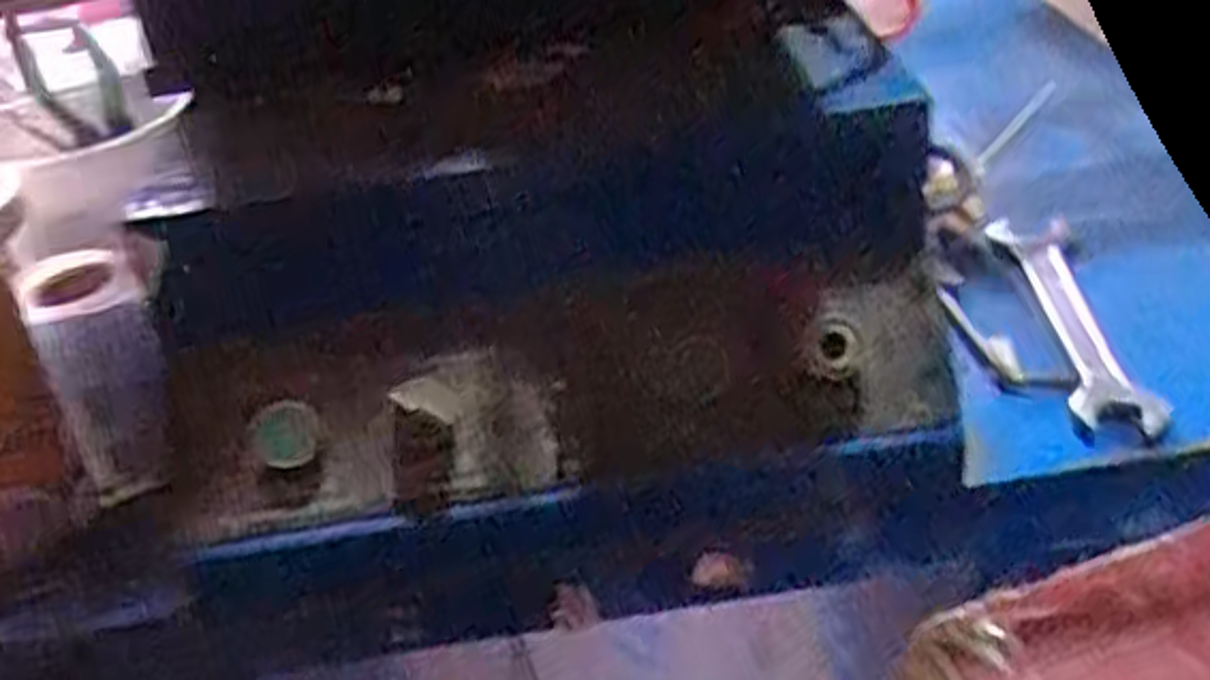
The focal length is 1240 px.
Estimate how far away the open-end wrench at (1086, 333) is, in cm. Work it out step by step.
Opposite edges: (1032, 234), (1151, 441)
Real span across the view ≈ 12.6 cm
Span in pixels = √((1151 - 1032)² + (441 - 234)²) = 239 px
Depth = focal length · real span / span in pixels = 1240 · 12.6 / 239 = 65.4 cm
